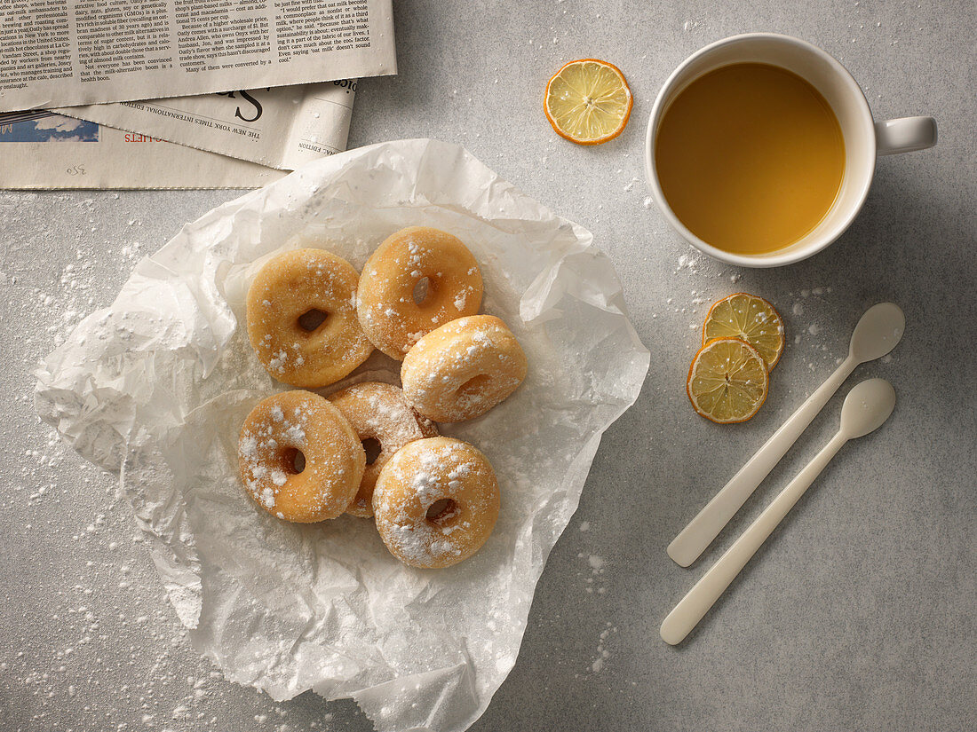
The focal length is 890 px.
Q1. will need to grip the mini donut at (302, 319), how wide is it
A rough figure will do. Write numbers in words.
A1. Six centimetres

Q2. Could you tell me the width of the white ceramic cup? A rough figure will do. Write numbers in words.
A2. Eight centimetres

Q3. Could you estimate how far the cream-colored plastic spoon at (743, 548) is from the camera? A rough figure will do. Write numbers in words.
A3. Thirty-eight centimetres

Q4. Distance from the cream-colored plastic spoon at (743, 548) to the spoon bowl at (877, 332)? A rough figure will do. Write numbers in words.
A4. Eleven centimetres

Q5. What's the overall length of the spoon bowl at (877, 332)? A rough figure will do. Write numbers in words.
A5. Three centimetres

